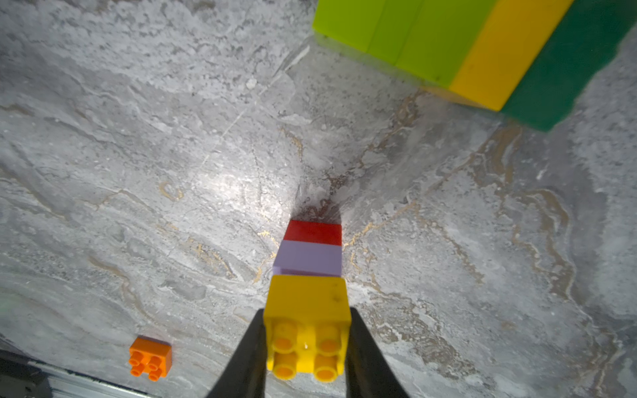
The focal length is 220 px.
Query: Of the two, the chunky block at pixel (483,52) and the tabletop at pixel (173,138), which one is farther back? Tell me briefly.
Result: The tabletop is deeper.
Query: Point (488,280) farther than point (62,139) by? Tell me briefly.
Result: 2.2 cm more distance.
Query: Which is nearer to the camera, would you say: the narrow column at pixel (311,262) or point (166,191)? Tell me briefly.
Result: That's the narrow column at pixel (311,262).
